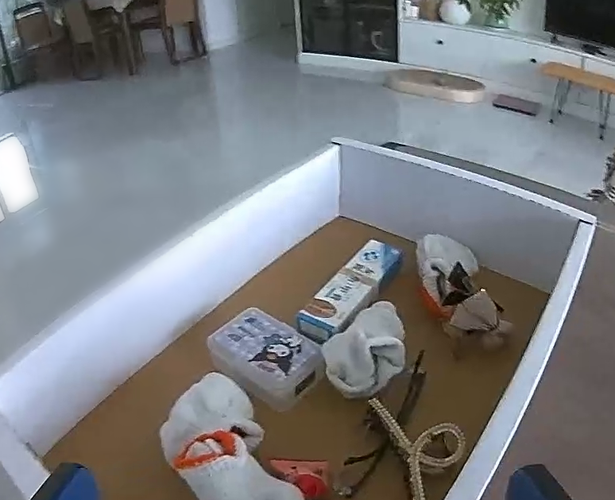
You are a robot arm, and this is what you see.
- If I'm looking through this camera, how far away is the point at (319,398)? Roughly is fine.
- 0.4 metres.
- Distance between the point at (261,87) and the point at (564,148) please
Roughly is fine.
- 1.9 metres.
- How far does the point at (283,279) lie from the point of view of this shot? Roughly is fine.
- 0.5 metres.
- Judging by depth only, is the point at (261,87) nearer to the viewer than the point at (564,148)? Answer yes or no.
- No.
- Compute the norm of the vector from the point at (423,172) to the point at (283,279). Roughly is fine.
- 0.2 metres.
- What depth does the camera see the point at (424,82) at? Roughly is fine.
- 2.8 metres.
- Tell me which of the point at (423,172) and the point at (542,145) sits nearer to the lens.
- The point at (423,172).
